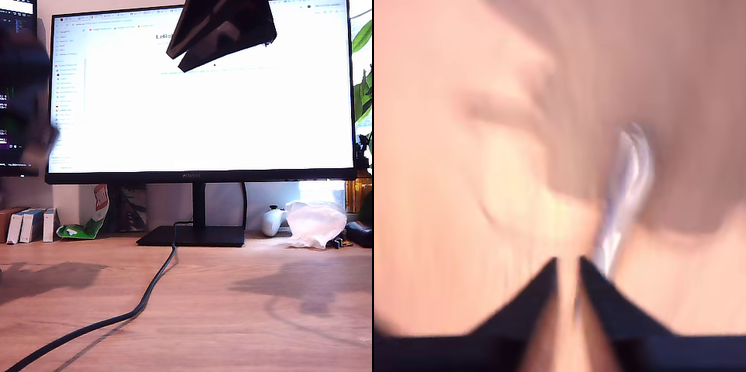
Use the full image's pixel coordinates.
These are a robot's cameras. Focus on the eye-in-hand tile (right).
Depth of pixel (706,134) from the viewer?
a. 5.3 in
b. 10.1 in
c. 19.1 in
a.
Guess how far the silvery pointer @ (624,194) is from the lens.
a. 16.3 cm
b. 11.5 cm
a.
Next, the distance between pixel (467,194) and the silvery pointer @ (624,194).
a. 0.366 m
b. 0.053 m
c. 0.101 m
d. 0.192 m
c.
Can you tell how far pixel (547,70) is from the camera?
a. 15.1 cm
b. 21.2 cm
a.
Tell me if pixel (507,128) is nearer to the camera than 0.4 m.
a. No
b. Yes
b.
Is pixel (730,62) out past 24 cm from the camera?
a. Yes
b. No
b.
